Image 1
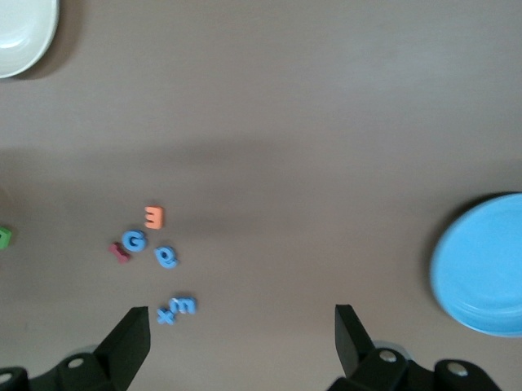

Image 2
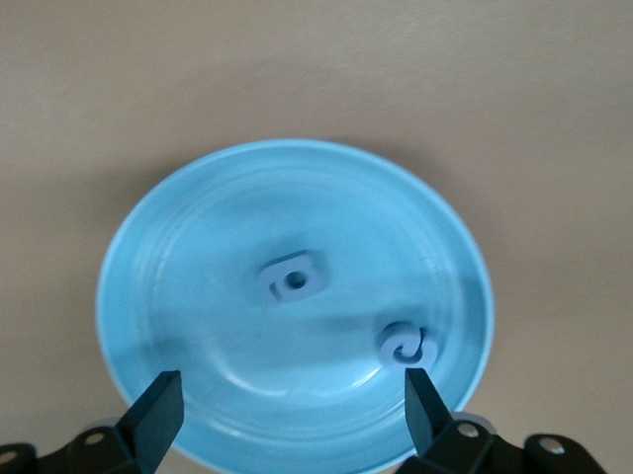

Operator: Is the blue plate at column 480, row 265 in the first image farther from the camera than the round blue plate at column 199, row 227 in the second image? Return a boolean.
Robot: true
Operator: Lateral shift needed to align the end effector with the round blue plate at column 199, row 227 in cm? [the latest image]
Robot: left: 5.0 cm
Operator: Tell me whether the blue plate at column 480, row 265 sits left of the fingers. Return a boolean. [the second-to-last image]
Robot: false
